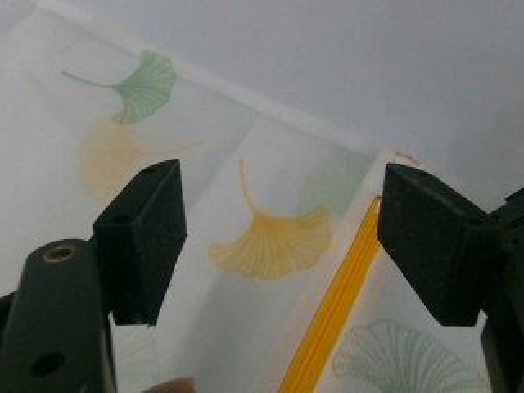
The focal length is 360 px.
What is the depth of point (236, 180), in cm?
17.1
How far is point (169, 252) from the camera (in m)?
0.09
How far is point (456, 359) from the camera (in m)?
0.14
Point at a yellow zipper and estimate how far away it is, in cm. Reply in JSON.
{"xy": [329, 315], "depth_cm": 14.2}
